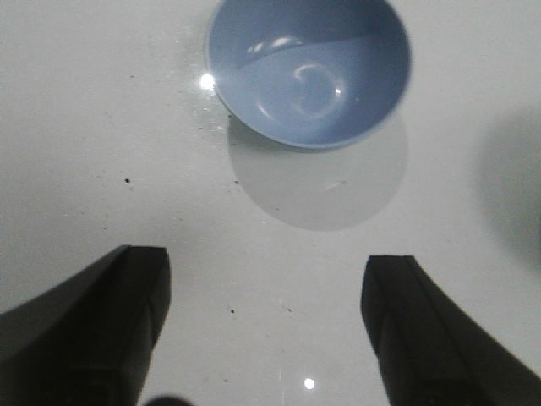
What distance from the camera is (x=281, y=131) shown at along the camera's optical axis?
316 mm

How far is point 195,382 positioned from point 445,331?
8.89 inches

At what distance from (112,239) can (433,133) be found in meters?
0.25

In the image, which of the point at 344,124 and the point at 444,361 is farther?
the point at 344,124

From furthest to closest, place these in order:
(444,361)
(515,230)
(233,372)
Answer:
(515,230) > (233,372) > (444,361)

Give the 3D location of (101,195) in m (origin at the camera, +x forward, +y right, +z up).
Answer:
(0.298, -0.121, -0.008)

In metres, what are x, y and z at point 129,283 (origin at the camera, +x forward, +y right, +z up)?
(0.095, -0.032, -0.023)

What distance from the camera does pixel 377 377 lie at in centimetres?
27.0

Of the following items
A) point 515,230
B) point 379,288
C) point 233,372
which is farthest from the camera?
point 515,230

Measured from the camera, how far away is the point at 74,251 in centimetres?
28.7

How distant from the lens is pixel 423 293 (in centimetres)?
9.2

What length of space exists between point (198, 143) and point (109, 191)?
72mm

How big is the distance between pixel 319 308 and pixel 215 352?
0.07 meters

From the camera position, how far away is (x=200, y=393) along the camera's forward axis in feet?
0.87

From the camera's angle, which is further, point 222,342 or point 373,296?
point 222,342

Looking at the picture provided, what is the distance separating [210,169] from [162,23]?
0.13m

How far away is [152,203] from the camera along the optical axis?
29.8 cm

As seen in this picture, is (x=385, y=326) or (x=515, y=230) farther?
(x=515, y=230)

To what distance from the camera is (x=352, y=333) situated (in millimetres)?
277

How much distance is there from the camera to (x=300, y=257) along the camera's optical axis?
290 mm

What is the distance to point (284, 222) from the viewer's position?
0.30m

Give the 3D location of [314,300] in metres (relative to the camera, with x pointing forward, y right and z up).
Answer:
(0.282, 0.030, -0.079)

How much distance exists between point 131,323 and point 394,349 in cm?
5.3
